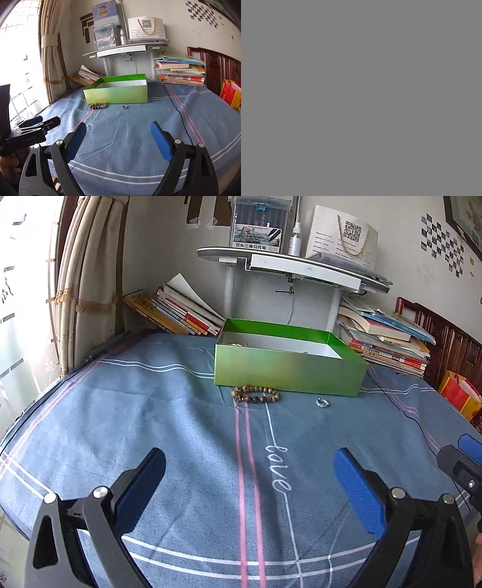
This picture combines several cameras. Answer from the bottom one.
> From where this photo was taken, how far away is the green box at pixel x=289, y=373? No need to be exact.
34 centimetres
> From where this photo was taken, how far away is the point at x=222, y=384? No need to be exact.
35 centimetres
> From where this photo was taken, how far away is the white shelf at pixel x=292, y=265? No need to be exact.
35 centimetres
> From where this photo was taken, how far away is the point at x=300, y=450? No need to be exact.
24 centimetres
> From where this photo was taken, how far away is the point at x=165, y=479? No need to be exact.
19 centimetres
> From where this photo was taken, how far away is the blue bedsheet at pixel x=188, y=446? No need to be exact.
23 centimetres
